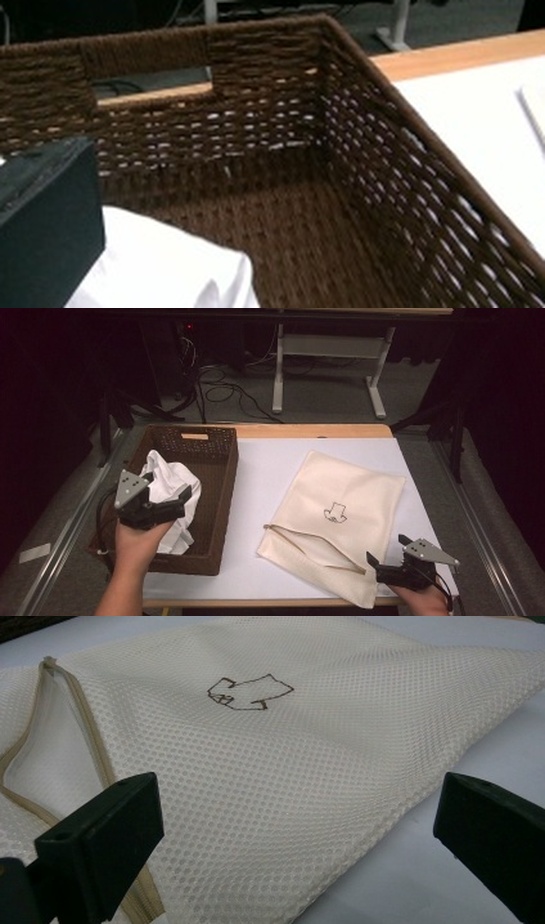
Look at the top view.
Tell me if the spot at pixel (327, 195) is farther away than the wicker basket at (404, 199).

Yes

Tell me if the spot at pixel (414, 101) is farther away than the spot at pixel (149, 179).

Yes

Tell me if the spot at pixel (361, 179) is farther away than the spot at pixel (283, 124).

No

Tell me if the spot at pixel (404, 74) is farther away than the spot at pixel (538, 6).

No

